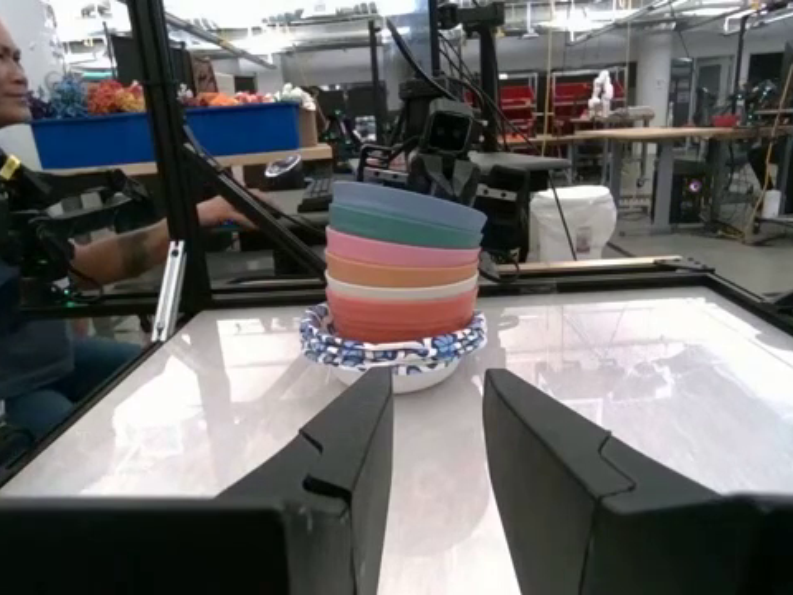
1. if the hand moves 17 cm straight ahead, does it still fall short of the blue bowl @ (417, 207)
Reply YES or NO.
YES
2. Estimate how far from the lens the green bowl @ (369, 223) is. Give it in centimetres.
about 48 cm
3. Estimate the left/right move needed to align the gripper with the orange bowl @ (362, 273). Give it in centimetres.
left: 3 cm
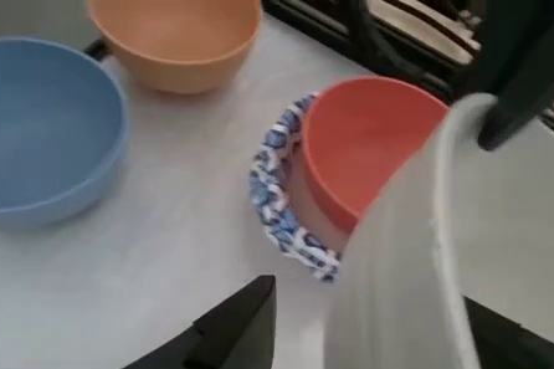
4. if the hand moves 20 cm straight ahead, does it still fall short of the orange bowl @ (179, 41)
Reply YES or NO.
YES
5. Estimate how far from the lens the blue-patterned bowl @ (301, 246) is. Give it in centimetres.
about 30 cm
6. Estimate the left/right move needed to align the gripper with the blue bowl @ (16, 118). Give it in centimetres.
left: 25 cm
